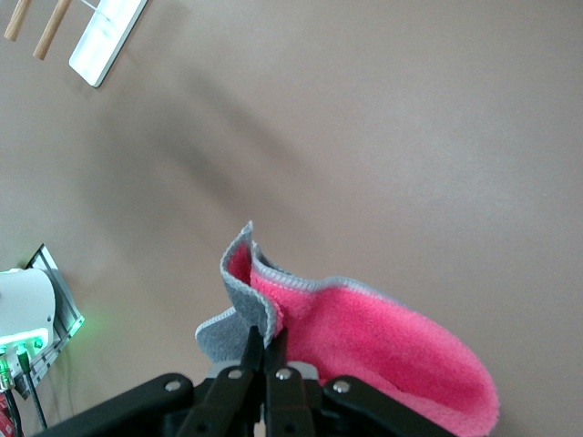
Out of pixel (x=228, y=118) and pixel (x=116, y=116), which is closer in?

pixel (x=228, y=118)

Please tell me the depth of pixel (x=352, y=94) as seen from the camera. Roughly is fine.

approximately 0.46 metres

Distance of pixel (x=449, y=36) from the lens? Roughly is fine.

approximately 0.42 metres

